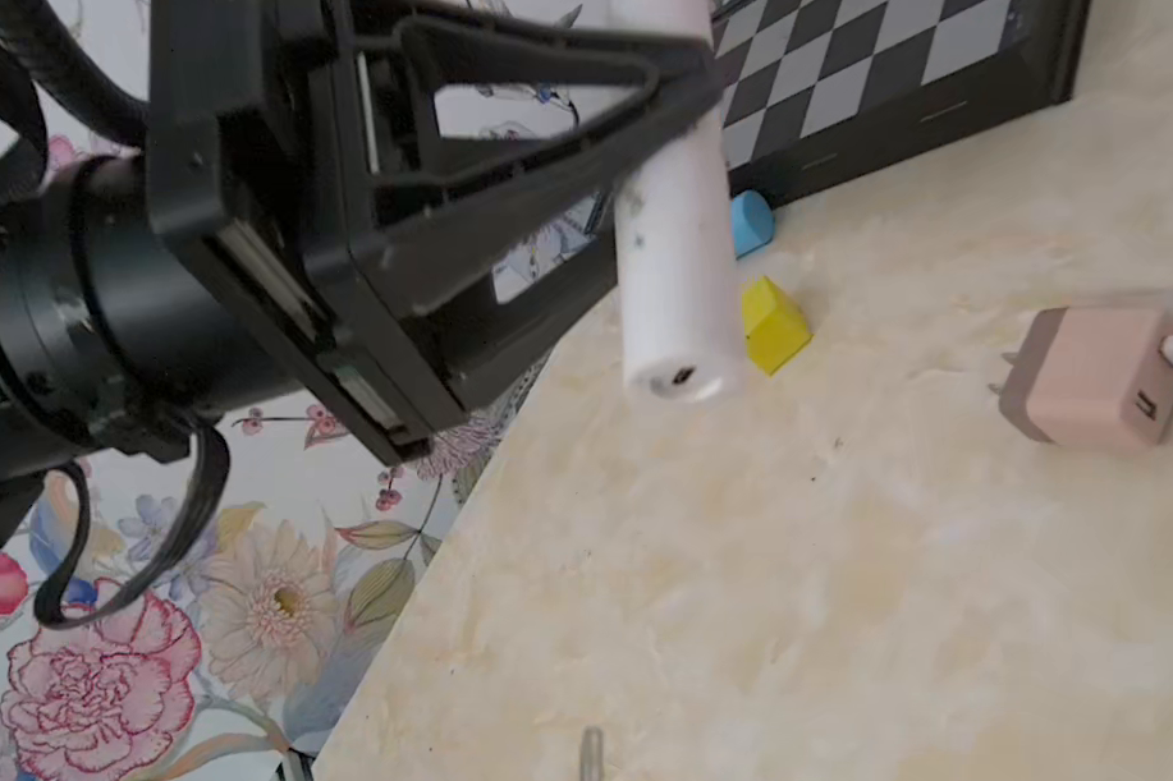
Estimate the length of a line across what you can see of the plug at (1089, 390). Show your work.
Actual size ≈ 4.4 cm
Edges: (1089, 447), (1091, 308)
Apparent size = √((1091 − 1089)² + (447 − 308)²) = 139 px
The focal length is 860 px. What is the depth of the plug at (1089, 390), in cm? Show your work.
Distance = focal length × actual size ÷ apparent size = 860 × 4.4 ÷ 139 = 27.2 cm
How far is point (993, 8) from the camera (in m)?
0.380
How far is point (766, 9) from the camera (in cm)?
54.5
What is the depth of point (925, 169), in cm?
42.6
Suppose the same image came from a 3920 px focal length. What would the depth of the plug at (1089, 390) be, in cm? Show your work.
Distance = focal length × actual size ÷ apparent size = 3920 × 4.4 ÷ 139 = 124.1 cm
